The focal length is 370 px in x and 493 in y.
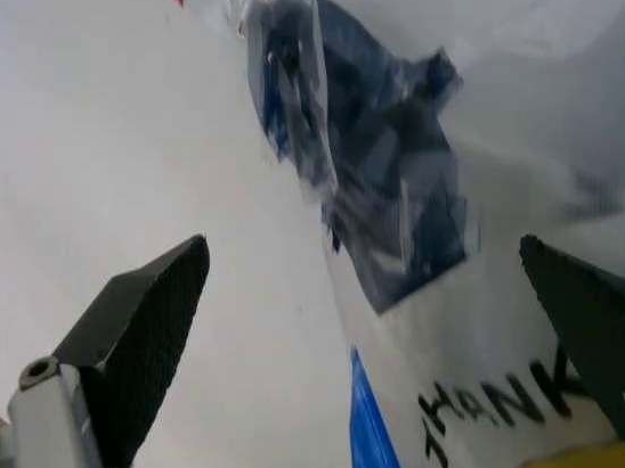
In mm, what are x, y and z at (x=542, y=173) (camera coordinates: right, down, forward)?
(106, -21, 166)

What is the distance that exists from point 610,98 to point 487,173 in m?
0.053

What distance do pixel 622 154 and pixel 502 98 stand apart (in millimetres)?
52

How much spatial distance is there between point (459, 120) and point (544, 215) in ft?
0.167

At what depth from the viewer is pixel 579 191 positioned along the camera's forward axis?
0.161 metres

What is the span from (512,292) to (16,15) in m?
0.345

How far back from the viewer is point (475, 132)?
0.176 meters

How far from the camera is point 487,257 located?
0.569ft

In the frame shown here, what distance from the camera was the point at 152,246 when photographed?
1.059ft

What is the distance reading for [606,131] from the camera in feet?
0.509

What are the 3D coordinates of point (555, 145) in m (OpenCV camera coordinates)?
(0.111, -0.031, 0.165)

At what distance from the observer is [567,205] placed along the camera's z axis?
0.161 metres

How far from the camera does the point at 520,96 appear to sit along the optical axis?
0.547 ft

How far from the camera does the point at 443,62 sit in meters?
0.175

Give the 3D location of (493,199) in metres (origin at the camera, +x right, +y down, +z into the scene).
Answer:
(0.084, -0.012, 0.168)

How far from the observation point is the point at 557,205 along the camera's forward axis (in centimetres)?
16.2
